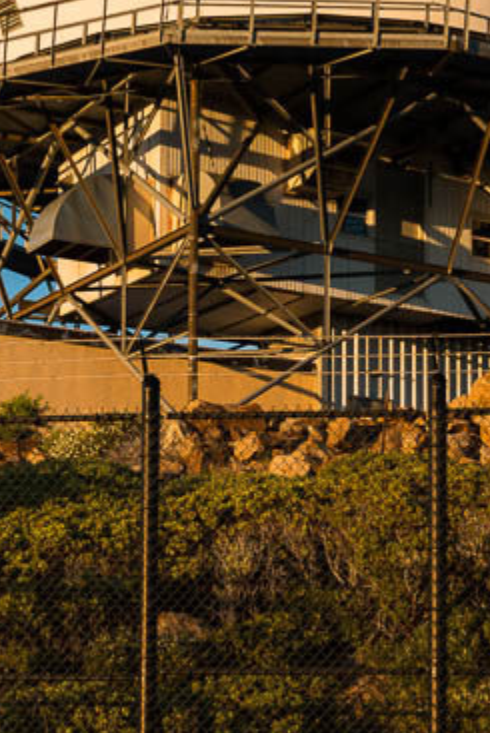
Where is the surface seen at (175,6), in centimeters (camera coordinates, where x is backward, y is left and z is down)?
(-2721, 112, -572)

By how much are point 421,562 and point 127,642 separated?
2617mm

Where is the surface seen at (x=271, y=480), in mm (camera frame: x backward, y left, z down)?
(-16879, -255, 1095)

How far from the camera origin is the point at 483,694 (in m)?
13.2

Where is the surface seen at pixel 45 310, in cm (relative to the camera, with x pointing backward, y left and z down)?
(-3297, 378, -107)

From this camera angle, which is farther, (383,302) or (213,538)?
(383,302)

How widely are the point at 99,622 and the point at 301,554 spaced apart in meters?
1.97

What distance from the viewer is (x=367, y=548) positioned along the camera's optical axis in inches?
600

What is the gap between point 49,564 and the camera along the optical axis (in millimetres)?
15140

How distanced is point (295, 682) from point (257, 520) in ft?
7.72

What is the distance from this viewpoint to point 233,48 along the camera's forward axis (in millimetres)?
26715

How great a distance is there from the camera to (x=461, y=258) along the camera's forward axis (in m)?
31.6

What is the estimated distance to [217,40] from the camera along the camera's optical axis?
26453 mm

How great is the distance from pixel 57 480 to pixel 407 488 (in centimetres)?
359

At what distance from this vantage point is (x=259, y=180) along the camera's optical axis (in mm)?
29993

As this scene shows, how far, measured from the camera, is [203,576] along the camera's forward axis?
50.6 feet

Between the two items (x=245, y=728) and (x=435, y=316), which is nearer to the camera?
(x=245, y=728)

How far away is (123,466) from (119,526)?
4.33m

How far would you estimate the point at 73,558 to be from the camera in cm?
1524

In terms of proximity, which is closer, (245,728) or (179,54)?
(245,728)

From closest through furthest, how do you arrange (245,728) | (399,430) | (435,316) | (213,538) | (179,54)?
(245,728) → (213,538) → (399,430) → (179,54) → (435,316)

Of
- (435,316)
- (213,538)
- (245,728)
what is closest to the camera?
(245,728)

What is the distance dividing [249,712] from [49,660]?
1879 mm
